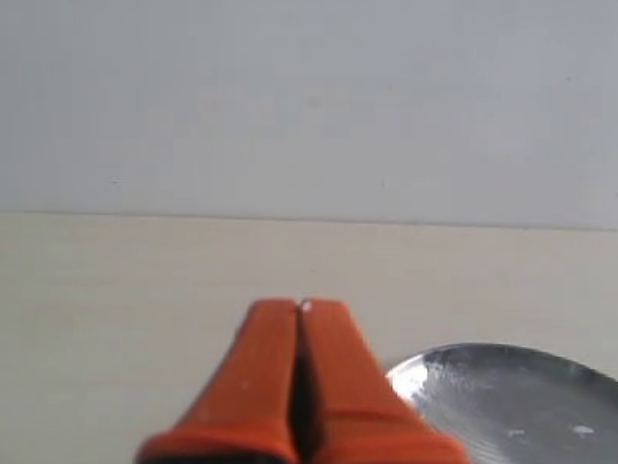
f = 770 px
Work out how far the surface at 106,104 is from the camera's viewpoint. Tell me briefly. The surface at 106,104 sits about 0.641 m away.
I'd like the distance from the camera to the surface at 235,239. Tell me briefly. It's roughly 0.702 m from the lens.
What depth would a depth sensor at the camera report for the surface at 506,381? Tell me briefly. Maybe 0.592 m.
